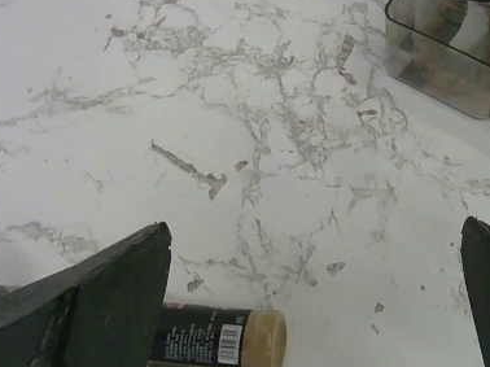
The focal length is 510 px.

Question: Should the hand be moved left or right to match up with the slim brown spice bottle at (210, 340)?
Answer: left

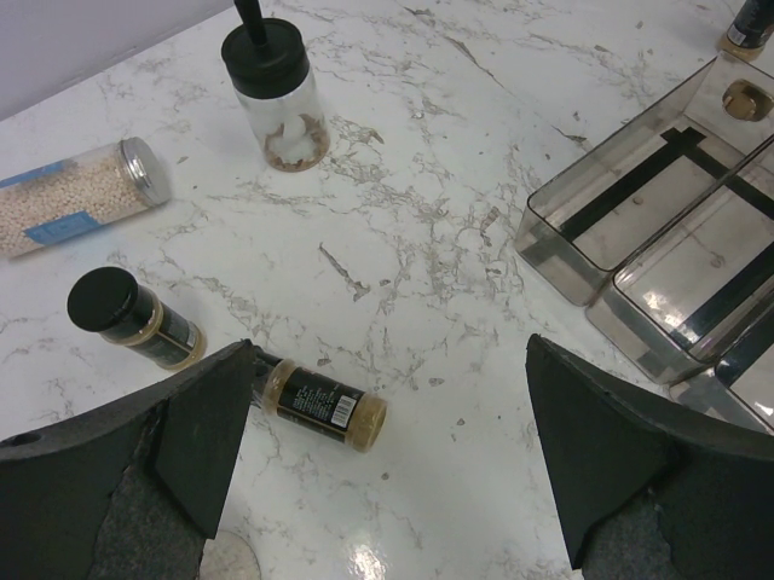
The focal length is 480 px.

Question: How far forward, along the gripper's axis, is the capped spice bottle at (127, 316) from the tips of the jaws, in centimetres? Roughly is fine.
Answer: about 9 cm

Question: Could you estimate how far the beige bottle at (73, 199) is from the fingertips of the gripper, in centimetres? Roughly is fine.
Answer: about 36 cm

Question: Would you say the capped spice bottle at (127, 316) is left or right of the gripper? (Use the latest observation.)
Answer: left

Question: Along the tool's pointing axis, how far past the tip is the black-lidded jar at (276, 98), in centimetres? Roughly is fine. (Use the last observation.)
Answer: about 27 cm

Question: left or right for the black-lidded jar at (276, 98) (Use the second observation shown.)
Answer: left

